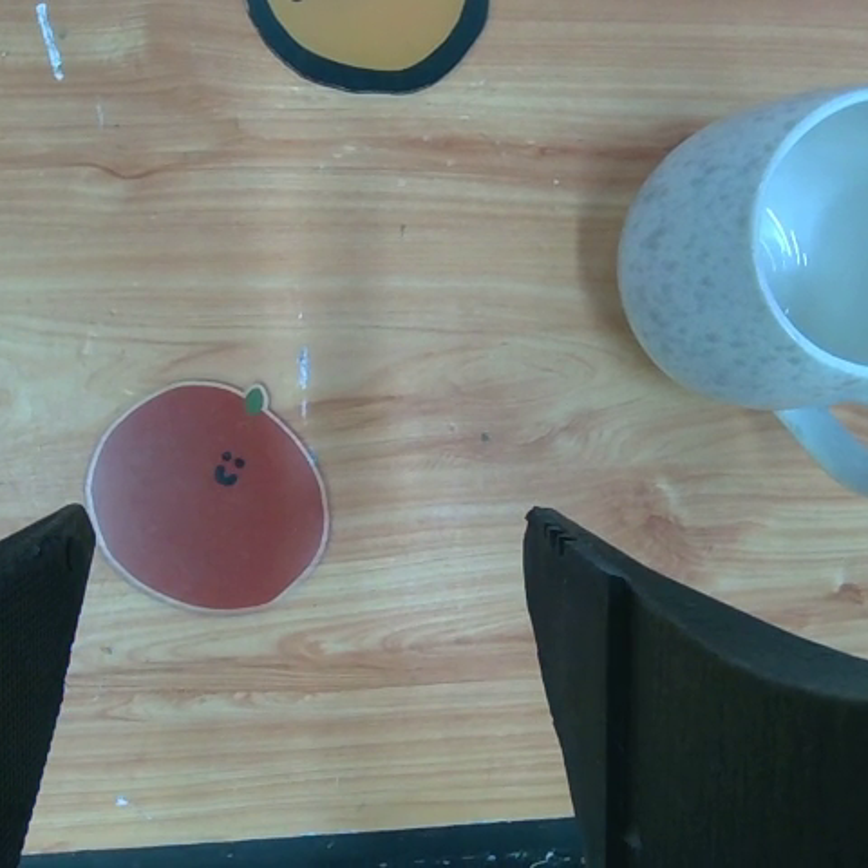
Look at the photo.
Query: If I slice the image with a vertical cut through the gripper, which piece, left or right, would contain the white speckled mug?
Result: right
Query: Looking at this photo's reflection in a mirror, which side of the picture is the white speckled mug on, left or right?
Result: left
